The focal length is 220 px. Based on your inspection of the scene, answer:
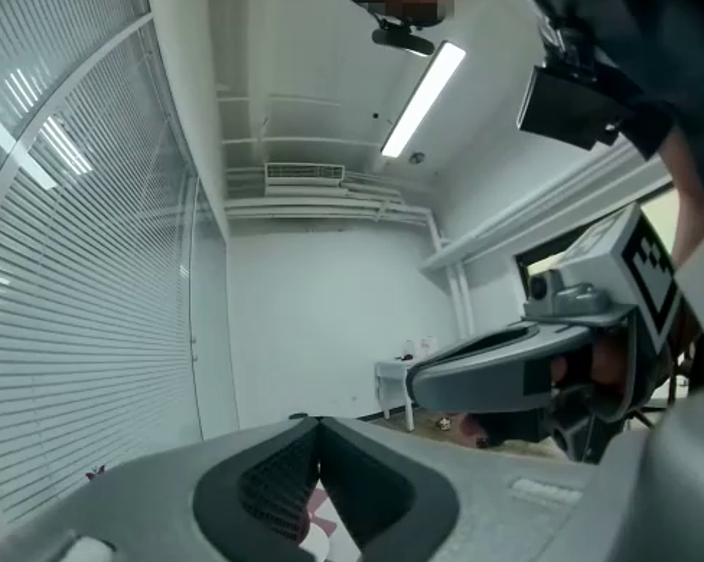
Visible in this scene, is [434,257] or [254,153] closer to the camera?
[254,153]

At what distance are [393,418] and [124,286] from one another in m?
2.887

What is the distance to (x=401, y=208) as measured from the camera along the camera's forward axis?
120.46 inches

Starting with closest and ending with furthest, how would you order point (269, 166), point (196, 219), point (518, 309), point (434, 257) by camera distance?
point (196, 219)
point (269, 166)
point (518, 309)
point (434, 257)

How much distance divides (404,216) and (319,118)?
1737 mm

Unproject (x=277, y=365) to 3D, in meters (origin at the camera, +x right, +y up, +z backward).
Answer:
(-0.825, -0.939, -2.213)

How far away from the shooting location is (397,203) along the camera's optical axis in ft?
10.119

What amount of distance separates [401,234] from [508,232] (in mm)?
1583

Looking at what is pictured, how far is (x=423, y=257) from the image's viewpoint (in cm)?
357.4

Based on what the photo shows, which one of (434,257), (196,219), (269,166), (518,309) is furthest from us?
(434,257)

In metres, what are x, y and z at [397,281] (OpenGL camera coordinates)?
(0.669, -0.004, -3.224)

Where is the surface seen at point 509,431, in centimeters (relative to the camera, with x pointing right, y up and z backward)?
(11.3, -9.7, -11.3)

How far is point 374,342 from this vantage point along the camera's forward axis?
2.778 metres

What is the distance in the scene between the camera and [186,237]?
3.662ft

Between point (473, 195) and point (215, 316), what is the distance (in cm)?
343.1

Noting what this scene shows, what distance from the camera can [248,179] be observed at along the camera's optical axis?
2501 mm

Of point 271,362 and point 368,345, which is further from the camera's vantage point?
point 368,345

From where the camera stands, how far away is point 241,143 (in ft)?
6.950

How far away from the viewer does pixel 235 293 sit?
2.299 meters

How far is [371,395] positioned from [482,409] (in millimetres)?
2826

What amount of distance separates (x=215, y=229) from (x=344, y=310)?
5.751 feet

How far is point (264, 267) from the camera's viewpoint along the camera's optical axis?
2575 millimetres
